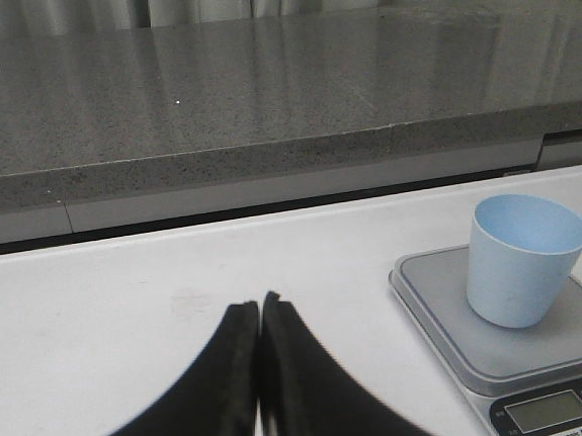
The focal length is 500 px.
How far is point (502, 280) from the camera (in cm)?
35.7
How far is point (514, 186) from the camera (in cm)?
62.5
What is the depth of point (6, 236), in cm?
55.1
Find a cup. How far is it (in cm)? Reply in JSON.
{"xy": [521, 259], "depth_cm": 33.8}
